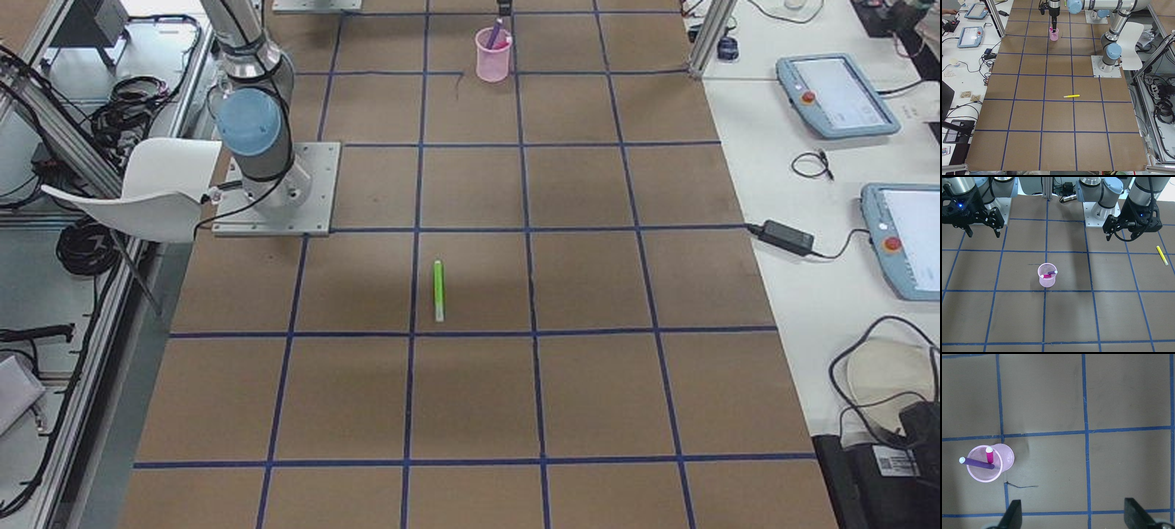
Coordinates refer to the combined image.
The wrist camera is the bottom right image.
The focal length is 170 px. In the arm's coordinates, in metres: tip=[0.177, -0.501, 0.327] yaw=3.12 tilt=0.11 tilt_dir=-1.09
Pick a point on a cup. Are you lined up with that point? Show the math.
Cup: at (1009, 458)
Spot straight below the gripper: (1070, 459)
Gap right in the picture ≈ -0.166 m
Gap up in the picture ≈ 0.011 m
Picture right, in the arm's axes = (cos(yaw), sin(yaw)) = (cos(3.12), sin(3.12)) = (-1.000, 0.022)
Picture up, in the arm's axes = (-sin(yaw), cos(yaw)) = (-0.022, -1.000)
Move = gap right * picture right + gap up * picture up = -0.166 * (-1.000, 0.022) + 0.011 * (-0.022, -1.000) = (0.166, -0.015) m
Target = tip + move = (0.177, -0.501) + (0.166, -0.015) = (0.343, -0.516) m
Distance to move = sqrt(0.166^2 + (-0.015)^2) = 0.167 m
Lined up (within 0.02 m)? 0.167 >= 0.02, so no
